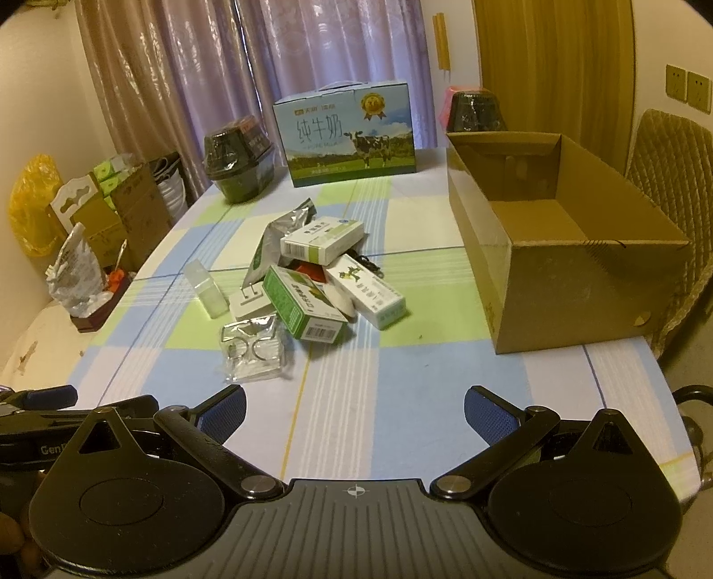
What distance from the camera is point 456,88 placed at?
0.57 metres

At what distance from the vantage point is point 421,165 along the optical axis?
701mm

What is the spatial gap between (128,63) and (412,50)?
5.014 ft

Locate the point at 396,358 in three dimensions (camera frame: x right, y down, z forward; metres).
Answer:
(0.043, 0.052, 0.338)

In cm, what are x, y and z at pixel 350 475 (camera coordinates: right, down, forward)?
(-0.4, 14.0, 25.5)

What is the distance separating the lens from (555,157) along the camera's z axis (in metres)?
0.46

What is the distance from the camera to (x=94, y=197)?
1.10 m

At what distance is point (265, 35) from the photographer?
3.772 feet

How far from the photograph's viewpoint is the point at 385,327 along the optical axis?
0.37 m

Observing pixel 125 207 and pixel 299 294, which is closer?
pixel 299 294

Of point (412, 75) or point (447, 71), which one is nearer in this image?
point (447, 71)

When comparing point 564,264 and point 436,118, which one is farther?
point 436,118

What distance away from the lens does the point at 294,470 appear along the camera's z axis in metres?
0.27

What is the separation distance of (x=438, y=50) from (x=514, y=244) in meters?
1.11

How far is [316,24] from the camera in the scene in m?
1.12

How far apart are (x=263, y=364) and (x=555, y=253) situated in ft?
1.00

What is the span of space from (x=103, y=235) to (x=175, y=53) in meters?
1.01

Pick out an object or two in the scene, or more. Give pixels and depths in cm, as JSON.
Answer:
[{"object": "seemingly empty cardboard box", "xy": [556, 232], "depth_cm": 45.1}]
